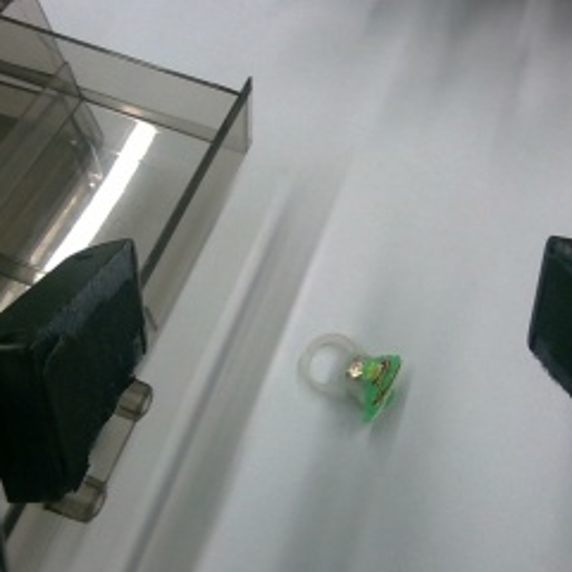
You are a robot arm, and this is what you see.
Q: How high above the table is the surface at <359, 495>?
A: ~0.000 m
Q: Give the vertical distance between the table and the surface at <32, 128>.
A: ~0.037 m
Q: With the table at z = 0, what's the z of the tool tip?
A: ~0.075 m
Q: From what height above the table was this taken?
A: ~0.175 m
